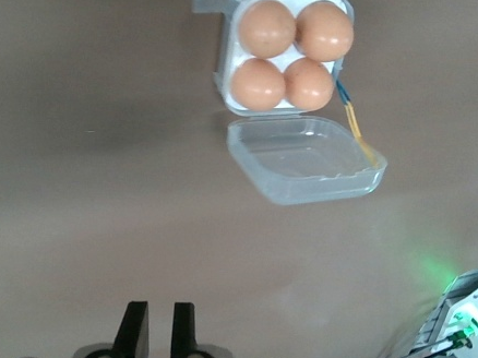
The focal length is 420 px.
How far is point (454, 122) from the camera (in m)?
0.493
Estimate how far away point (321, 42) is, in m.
0.322
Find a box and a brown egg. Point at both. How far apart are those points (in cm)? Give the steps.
Box: at (227, 66), depth ≈ 33.9 cm
Brown egg: at (266, 28), depth ≈ 30.9 cm
Difference in the image plane ≈ 3.3 cm
Depth difference = 33.9 − 30.9 = 3.0 cm
Straight-line distance = √(difference in the image plane² + depth difference²) = √(3.3² + 3.0²) = 4.5 cm
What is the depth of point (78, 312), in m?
0.504
